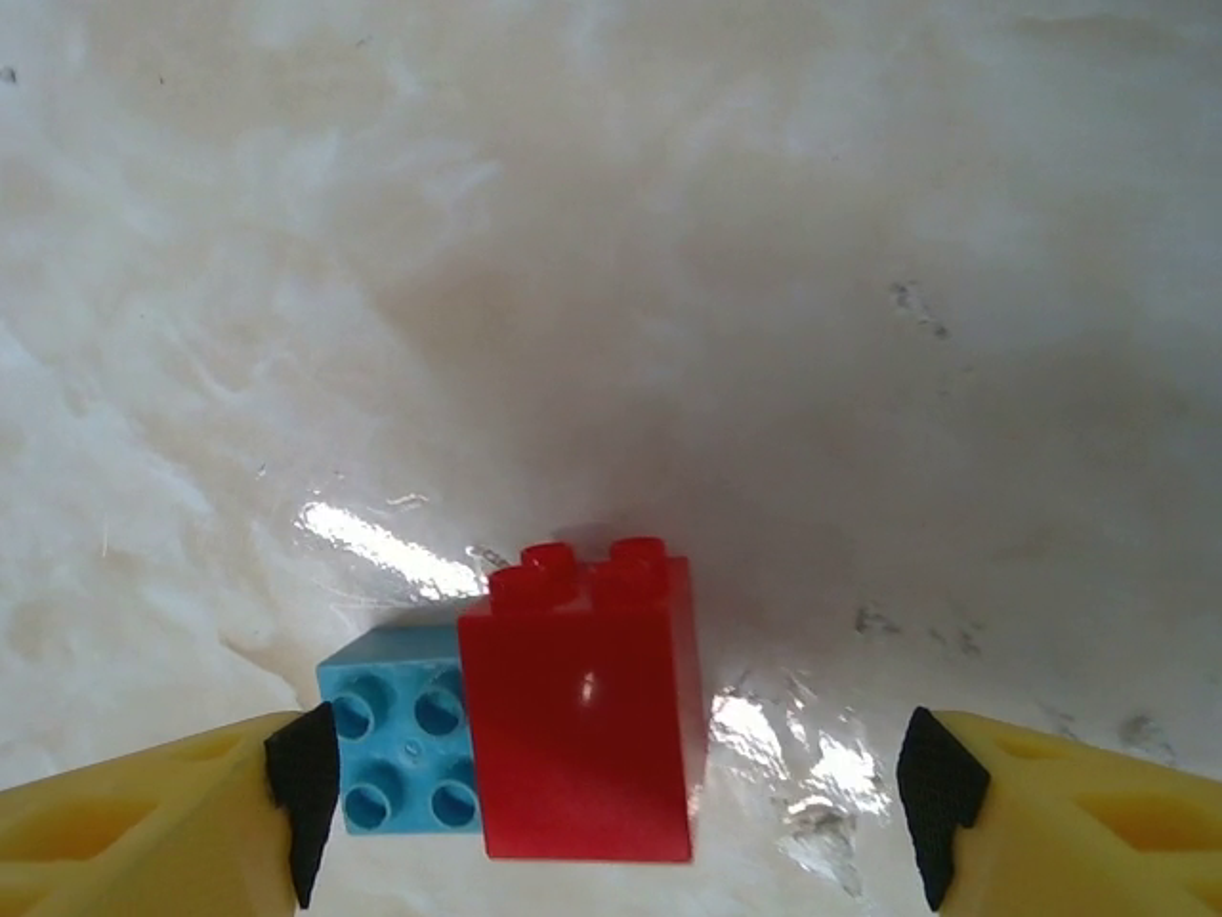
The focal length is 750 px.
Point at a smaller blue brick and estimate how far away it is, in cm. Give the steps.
Location: (392, 747)
Edge pixels: (383, 625), (410, 833)
Size in the image = √((410 − 383)² + (833 − 625)²) = 210 px
Physical size ≈ 3.7 cm
Distance from the camera = focal length × physical size / size in the image = 750 × 3.7 / 210 = 13.2 cm
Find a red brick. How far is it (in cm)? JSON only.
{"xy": [583, 709], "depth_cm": 10.8}
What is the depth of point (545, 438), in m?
0.136
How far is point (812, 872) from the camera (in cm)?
13.6
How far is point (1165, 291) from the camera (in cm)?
11.5
